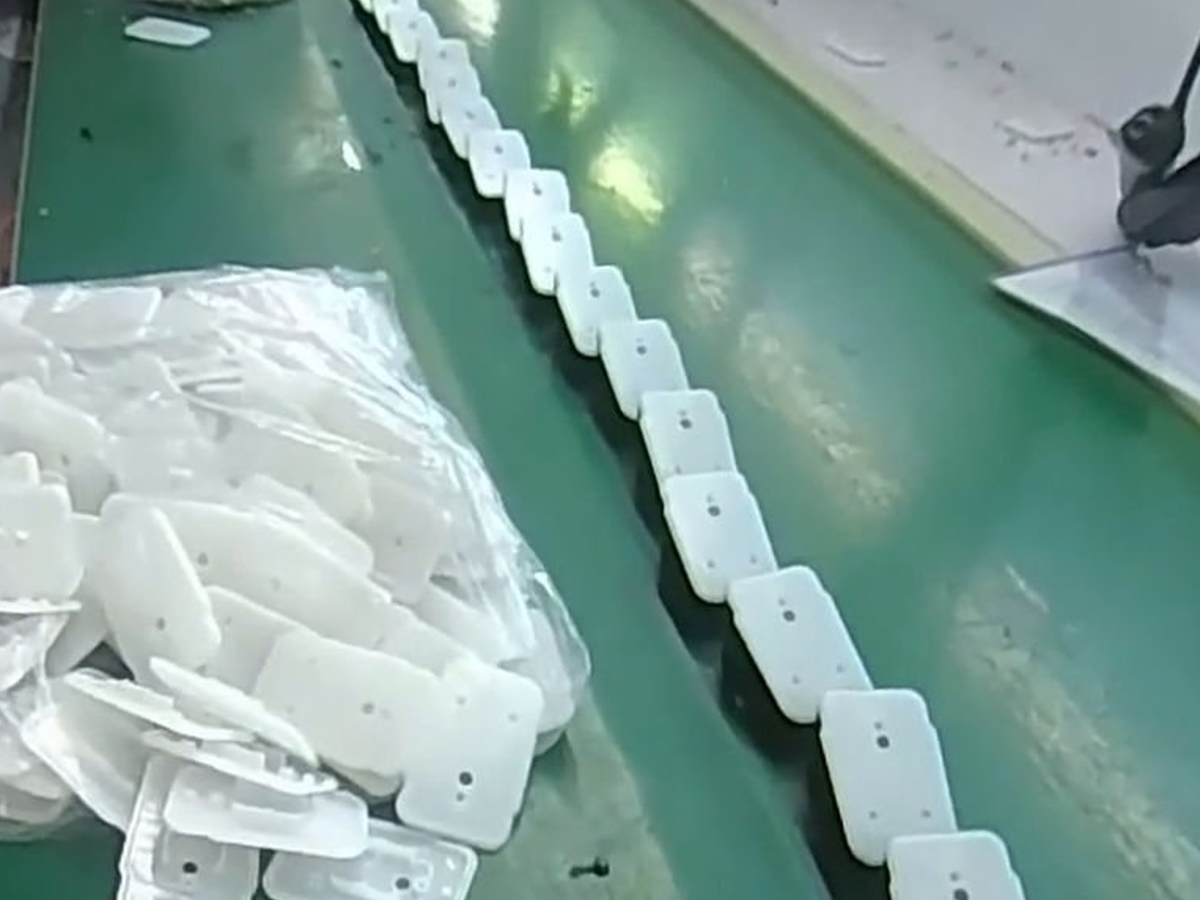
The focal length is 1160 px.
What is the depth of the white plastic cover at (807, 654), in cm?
49.7
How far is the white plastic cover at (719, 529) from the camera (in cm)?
55.1
